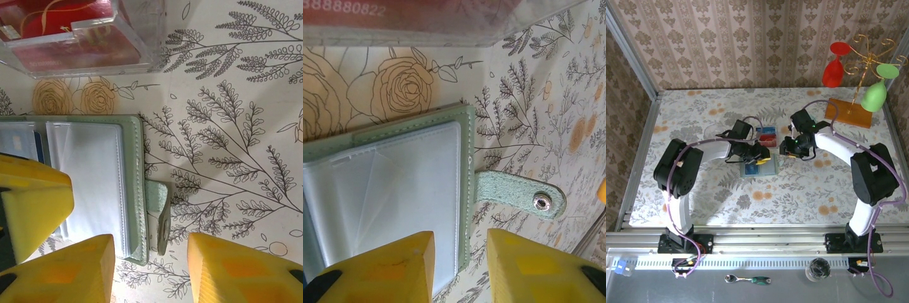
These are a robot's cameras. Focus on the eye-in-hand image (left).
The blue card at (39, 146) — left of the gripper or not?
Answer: yes
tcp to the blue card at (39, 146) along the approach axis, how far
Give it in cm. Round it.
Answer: approx. 10 cm
